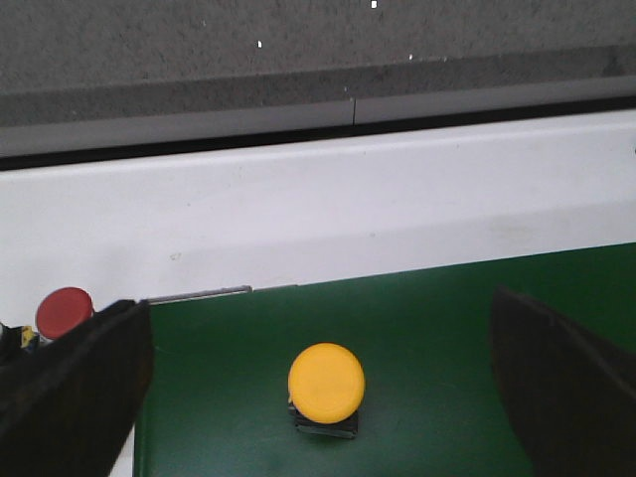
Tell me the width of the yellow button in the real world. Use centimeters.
around 4.0 centimetres
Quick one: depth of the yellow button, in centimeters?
around 24.9 centimetres
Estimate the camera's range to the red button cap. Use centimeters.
around 33.3 centimetres
